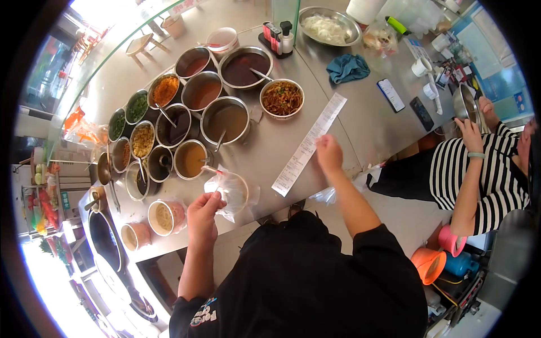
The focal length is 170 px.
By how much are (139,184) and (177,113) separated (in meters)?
0.332

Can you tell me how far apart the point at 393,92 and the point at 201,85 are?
0.792 metres

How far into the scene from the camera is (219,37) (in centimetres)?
49.4

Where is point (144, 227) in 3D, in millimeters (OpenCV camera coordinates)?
(-566, 233, 568)

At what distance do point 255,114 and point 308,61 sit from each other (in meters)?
0.407

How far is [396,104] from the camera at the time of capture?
1.867 feet

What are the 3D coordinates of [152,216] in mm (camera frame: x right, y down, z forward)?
(-456, 158, 513)

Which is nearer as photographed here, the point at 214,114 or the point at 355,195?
the point at 355,195

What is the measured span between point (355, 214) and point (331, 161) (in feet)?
0.522

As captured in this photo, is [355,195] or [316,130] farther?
[316,130]

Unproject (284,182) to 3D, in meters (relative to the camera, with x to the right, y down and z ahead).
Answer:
(0.027, 0.030, 0.573)

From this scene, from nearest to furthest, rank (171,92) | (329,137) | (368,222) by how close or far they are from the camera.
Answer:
(368,222) → (329,137) → (171,92)

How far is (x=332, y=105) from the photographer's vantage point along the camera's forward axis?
581 mm

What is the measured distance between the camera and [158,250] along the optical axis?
605mm

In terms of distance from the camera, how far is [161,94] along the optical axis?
0.540 m

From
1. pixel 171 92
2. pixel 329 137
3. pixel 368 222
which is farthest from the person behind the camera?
pixel 171 92

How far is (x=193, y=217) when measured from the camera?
317mm

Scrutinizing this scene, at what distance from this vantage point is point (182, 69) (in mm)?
536

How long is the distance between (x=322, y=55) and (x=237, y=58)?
0.406m

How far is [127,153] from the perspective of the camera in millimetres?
580

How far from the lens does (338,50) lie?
25.91 inches

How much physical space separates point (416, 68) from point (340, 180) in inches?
31.81

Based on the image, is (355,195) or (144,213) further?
(144,213)
